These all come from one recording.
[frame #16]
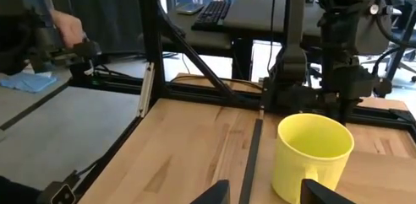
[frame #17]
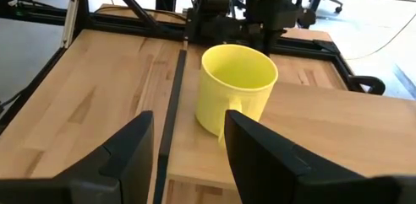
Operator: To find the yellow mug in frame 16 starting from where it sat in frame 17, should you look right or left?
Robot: Right
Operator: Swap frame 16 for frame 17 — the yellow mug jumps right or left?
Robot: Left
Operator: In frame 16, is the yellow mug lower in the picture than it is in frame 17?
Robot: Yes
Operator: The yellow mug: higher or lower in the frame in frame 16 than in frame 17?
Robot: Lower
